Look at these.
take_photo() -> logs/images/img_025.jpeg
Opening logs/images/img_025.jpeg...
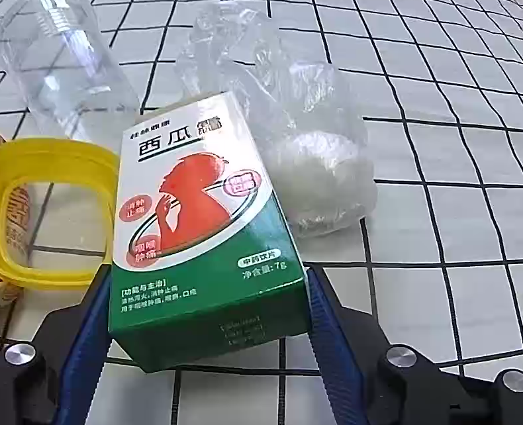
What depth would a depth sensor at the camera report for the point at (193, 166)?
It's 0.129 m away.
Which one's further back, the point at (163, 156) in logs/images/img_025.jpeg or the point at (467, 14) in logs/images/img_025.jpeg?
The point at (467, 14) in logs/images/img_025.jpeg.
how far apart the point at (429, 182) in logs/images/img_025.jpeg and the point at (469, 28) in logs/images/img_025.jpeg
0.215 m
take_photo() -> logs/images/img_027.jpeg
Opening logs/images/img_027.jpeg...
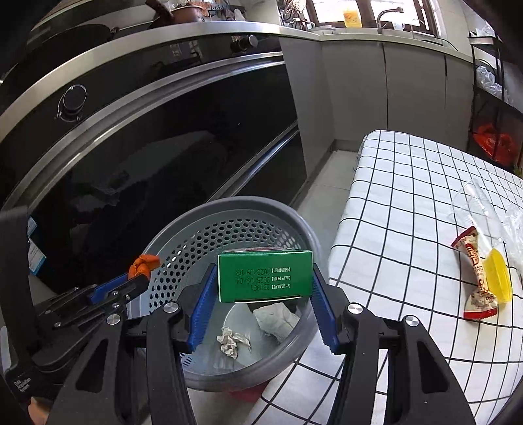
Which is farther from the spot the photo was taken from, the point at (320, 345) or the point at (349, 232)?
Looks like the point at (349, 232).
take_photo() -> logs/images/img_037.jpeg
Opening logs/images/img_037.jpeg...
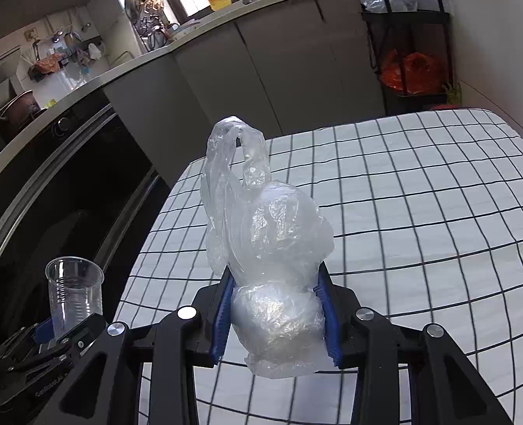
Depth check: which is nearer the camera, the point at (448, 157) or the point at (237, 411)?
The point at (237, 411), I think.
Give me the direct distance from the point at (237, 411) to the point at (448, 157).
They're about 0.392 m apart.
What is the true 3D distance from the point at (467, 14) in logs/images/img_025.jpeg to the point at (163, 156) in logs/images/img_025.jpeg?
I get 0.357 m.
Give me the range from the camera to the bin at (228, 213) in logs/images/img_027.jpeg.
About 0.322 m from the camera.
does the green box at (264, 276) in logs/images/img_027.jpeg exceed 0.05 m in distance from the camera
yep
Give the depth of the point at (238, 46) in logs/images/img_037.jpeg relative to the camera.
0.876 m.
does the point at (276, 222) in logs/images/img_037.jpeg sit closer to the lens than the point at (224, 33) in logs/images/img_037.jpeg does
yep
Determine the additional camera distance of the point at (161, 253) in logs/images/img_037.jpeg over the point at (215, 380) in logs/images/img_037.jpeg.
by 0.169 m
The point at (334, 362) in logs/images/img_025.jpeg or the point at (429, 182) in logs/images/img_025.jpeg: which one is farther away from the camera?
The point at (429, 182) in logs/images/img_025.jpeg.
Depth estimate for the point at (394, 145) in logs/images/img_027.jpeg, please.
Depth: 0.363 m.
